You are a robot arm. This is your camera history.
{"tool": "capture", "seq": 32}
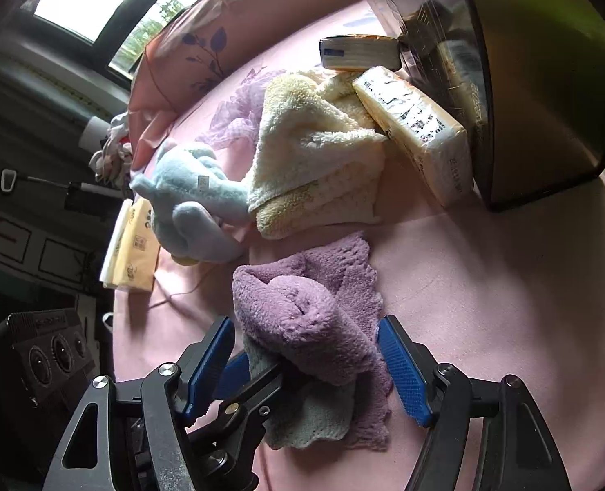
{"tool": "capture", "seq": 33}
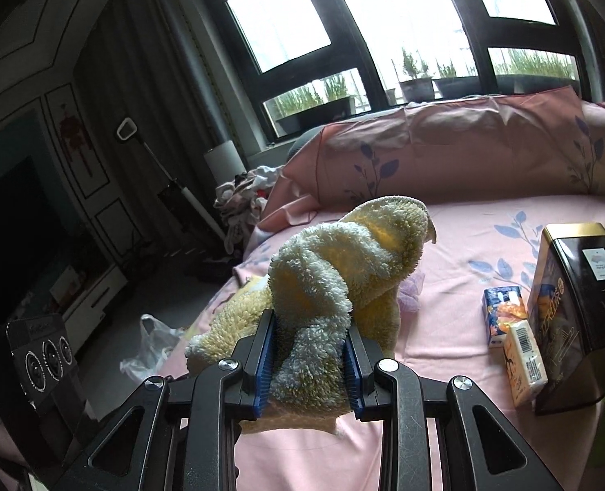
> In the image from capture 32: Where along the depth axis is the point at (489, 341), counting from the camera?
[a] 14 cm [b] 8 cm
b
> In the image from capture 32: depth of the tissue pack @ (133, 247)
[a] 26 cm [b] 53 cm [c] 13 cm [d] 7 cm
a
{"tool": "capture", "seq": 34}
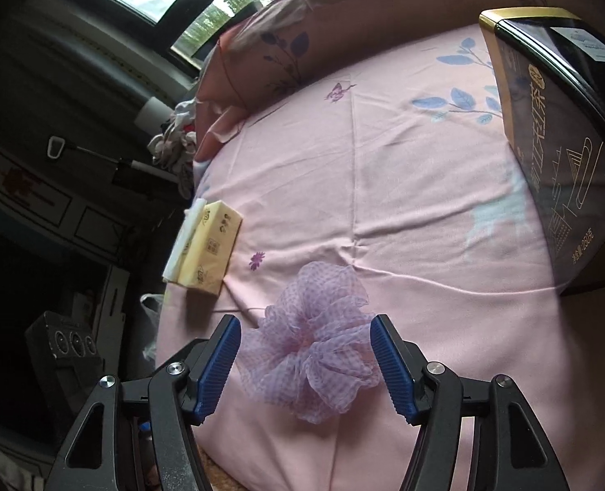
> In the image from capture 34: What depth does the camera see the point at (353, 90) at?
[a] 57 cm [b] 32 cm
b
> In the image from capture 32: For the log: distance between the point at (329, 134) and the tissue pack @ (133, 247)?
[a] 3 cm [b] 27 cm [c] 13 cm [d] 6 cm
b
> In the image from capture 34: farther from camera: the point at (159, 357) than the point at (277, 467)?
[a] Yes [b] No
a
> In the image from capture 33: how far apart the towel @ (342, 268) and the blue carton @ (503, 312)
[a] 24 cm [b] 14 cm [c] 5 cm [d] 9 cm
a
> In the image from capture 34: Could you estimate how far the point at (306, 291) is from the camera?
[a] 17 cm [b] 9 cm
a
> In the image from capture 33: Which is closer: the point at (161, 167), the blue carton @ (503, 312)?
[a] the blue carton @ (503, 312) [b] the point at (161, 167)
a
